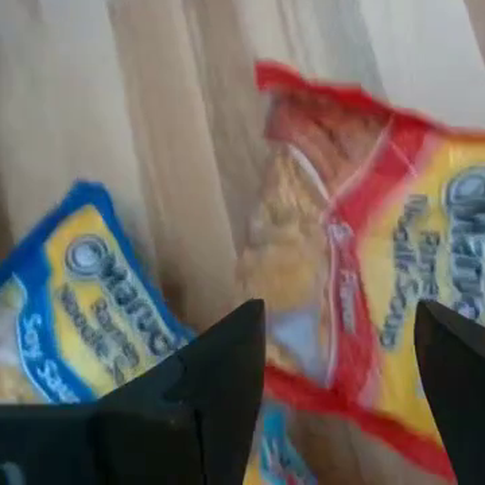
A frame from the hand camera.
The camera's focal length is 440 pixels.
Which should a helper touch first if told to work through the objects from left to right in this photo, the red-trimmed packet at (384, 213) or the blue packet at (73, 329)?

the blue packet

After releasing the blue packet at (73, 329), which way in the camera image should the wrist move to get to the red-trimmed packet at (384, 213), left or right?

right

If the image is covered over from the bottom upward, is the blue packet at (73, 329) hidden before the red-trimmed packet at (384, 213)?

yes

